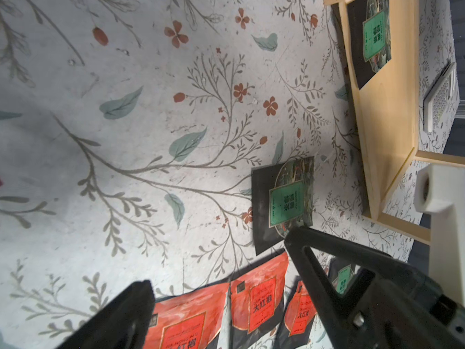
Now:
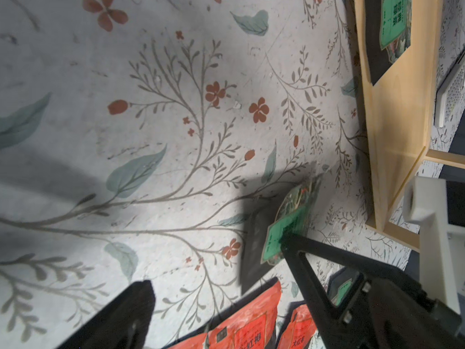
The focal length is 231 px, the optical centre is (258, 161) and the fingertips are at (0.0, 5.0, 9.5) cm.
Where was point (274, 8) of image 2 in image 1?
[281, 31]
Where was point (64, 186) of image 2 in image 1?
[145, 148]
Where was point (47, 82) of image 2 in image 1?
[142, 79]
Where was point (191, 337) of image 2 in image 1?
[217, 284]
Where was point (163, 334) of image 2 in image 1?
[198, 276]
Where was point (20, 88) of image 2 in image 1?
[128, 82]
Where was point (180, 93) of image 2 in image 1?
[217, 90]
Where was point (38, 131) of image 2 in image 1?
[134, 109]
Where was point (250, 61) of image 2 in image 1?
[264, 69]
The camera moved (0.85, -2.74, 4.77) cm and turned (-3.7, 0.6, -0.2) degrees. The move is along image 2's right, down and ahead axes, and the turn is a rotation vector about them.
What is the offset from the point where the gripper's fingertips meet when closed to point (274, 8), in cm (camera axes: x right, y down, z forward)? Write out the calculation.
In image 1: (281, 31)
Lens distortion: small
With the camera's turn undone = (281, 31) rotated by (3.7, -0.6, 0.2) degrees = (280, 11)
Shift in x = 280 - 274 = 6 px, too small to triangulate
Estimated depth: about 14.8 cm
Right of the camera: about 1.0 cm
Down from the camera: about -9.2 cm
From the fingertips = (right, down, depth) - fingertips = (1.0, -9.2, 14.8) - (0.0, 5.0, 9.5) = (1.0, -14.2, 5.3) cm
Would closing now pinch that exact spot? no
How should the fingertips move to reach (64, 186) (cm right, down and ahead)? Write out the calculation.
In image 1: (145, 148)
Lens distortion: small
With the camera's turn undone = (145, 148) rotated by (3.7, -0.6, 0.2) degrees = (141, 132)
Shift in x = 141 - 64 = 77 px
Pixels from centre = 141 - 258 = -117 px
Depth = (focal length * move right - pixels from centre * move ahead) / shift = (231 * 0.85 - (-117) * 4.77) / 77 = (196.35 - (-558.09)) / 77 = 754.44 / 77 = 9.8 cm
Right of the camera = (x - centre x) * depth / focal length = (64 - 258) * 9.8 / 231 = -8.2 cm
Down from the camera = (y - centre y) * depth / focal length = (186 - 161) * 9.8 / 231 = 1.1 cm
From the fingertips = (right, down, depth) - fingertips = (-8.2, 1.1, 9.8) - (0.0, 5.0, 9.5) = (-8.2, -3.9, 0.3) cm
Would closing now pinch that exact spot? no
